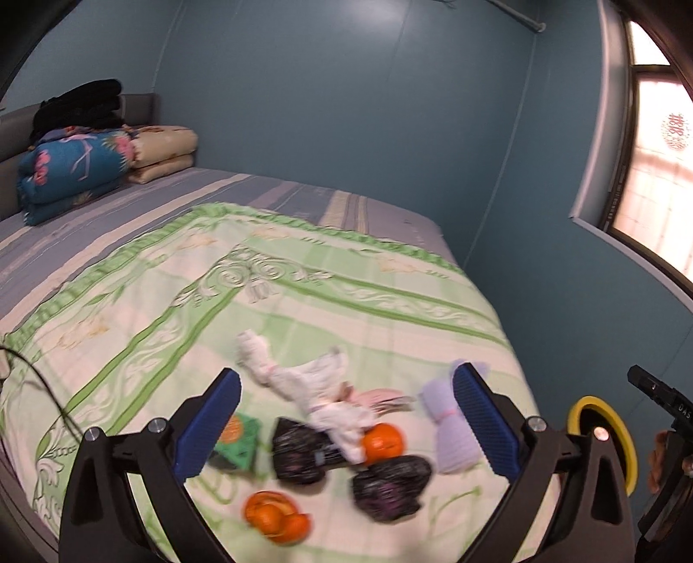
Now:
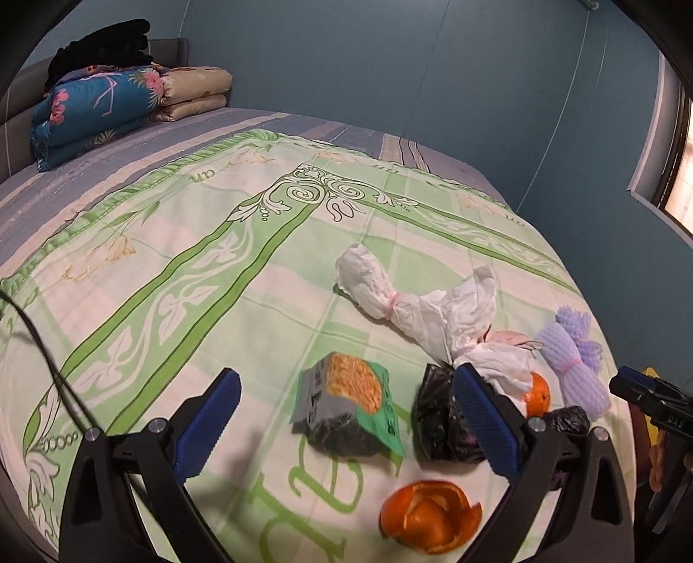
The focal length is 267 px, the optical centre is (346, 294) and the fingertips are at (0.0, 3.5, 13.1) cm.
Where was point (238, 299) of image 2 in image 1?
[174, 369]
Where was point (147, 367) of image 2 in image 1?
[118, 410]
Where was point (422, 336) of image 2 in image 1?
[293, 397]
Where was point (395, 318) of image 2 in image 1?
[273, 384]
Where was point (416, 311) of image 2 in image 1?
[286, 379]
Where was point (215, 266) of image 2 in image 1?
[160, 344]
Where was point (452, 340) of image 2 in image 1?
[309, 401]
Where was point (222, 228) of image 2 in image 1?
[167, 312]
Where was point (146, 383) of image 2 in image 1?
[117, 419]
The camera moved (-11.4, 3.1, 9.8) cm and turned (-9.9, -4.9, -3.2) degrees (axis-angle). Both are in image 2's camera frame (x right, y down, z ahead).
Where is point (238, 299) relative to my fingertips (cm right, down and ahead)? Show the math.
Same point in image 1: (174, 369)
Lens distortion: too large to triangulate
Depth by eye ≈ 22.9 cm
Right of the camera ≈ -9.9 cm
Down from the camera ≈ 0.5 cm
From the fingertips = (right, down, depth) - fingertips = (-9.9, 0.5, 22.9) - (0.0, 3.5, 13.1) = (-9.9, -3.0, 9.8) cm
Between the fingers? no
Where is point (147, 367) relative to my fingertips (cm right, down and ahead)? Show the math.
Same point in image 1: (118, 410)
Lens distortion: too large to triangulate
Depth by eye ≈ 15.2 cm
Right of the camera ≈ -14.8 cm
Down from the camera ≈ 5.5 cm
From the fingertips = (right, down, depth) - fingertips = (-14.8, 5.5, 15.2) - (0.0, 3.5, 13.1) = (-14.8, 2.0, 2.1) cm
Between the fingers? no
